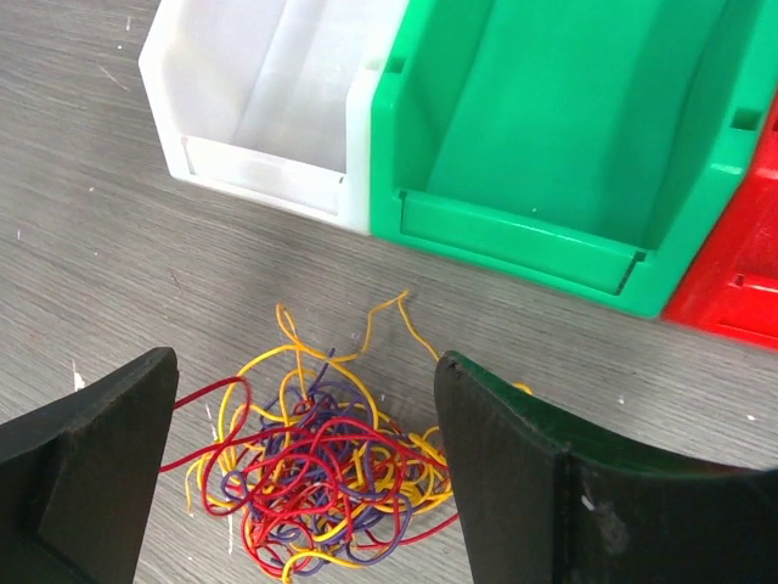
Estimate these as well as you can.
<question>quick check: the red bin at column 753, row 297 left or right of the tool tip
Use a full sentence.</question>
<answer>Relative to the gripper, the red bin at column 753, row 297 is on the right.</answer>
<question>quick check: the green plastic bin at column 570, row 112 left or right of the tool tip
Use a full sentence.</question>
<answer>Relative to the gripper, the green plastic bin at column 570, row 112 is on the right.</answer>
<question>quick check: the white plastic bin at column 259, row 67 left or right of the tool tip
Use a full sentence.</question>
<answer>Relative to the gripper, the white plastic bin at column 259, row 67 is on the left.</answer>
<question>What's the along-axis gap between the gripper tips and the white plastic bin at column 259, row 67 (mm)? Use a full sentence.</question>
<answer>Ignoring sideways offset, the white plastic bin at column 259, row 67 is ahead of the fingertips along the gripper's axis by 223 millimetres.</answer>
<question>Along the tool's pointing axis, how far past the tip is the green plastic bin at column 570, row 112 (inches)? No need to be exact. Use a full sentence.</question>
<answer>Counting only the direction the gripper points, the green plastic bin at column 570, row 112 is ahead of the jaw tips by 6 inches.</answer>
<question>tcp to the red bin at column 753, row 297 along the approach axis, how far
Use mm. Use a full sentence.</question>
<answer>Looking down the gripper's axis, the fingertips are behind the red bin at column 753, row 297 by 30 millimetres.</answer>
